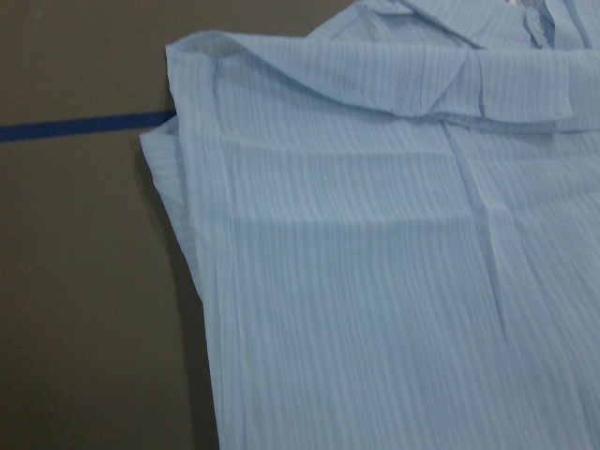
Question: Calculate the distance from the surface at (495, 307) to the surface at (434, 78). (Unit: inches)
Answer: 5.7 inches.

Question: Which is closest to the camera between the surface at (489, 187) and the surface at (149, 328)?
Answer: The surface at (149, 328).

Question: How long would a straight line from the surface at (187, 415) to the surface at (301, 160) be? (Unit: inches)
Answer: 5.6 inches.

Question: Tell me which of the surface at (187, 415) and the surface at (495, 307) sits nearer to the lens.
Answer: The surface at (187, 415).

